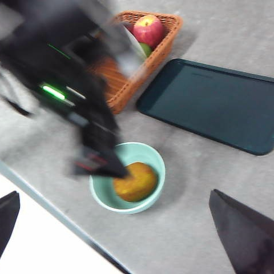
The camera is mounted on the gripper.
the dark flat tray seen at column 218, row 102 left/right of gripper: Right
